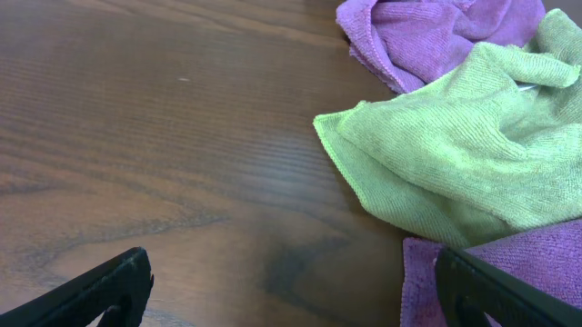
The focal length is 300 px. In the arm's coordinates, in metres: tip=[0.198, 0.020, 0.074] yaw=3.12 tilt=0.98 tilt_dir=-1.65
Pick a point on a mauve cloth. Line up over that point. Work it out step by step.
Mauve cloth: pixel (536, 254)
Spot straight below the gripper: (276, 301)
Offset right in the image ≈ 0.132 m
Offset up in the image ≈ 0.019 m
Image right, in the arm's axes = (cos(yaw), sin(yaw)) = (cos(3.12), sin(3.12)) = (-1.000, 0.022)
Image up, in the arm's axes = (-sin(yaw), cos(yaw)) = (-0.022, -1.000)
Move = offset right × image right + offset up × image up = 0.132 × (-1.000, 0.022) + 0.019 × (-0.022, -1.000) = (-0.132, -0.016) m
Goal = tip + move = (0.198, 0.020) + (-0.132, -0.016) = (0.066, 0.004) m
Distance to move = √((-0.132)² + (-0.016)²) = 0.133 m
Lined up already (within 0.02 m)? 0.133 ≥ 0.02, so no
